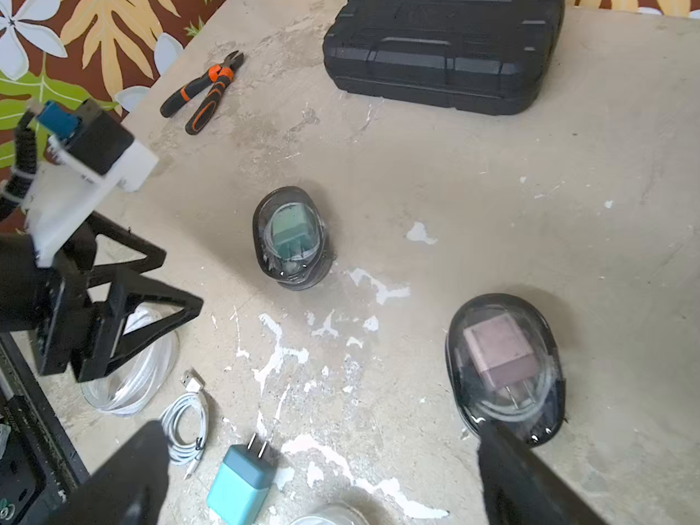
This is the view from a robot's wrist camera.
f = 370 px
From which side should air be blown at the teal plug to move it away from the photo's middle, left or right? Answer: right
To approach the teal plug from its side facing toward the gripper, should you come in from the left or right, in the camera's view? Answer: right
